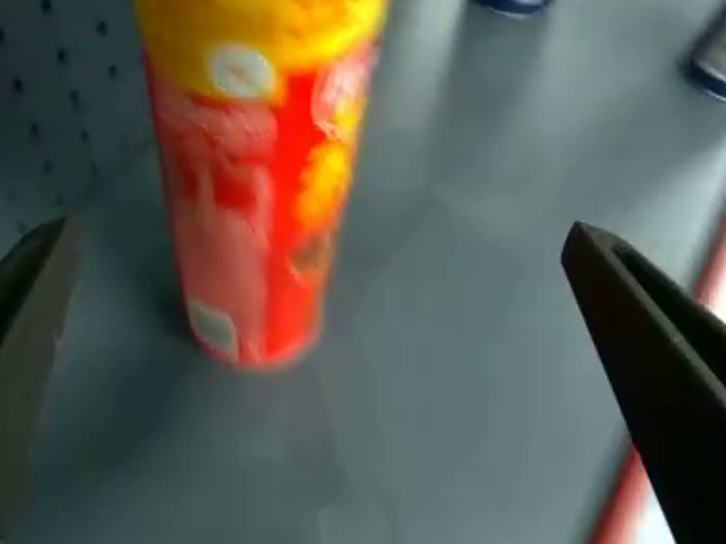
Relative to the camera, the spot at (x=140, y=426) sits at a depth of 0.27 m.
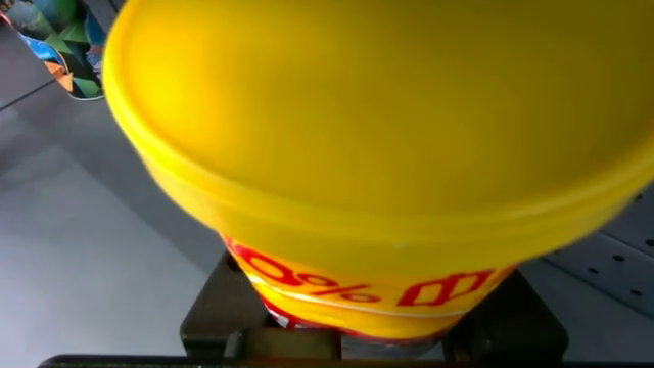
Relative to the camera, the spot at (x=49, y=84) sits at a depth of 0.38 m.
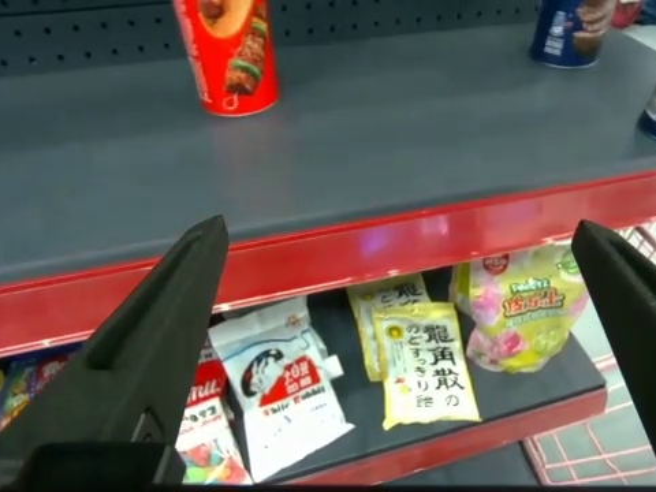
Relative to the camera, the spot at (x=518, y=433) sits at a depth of 0.61 m.
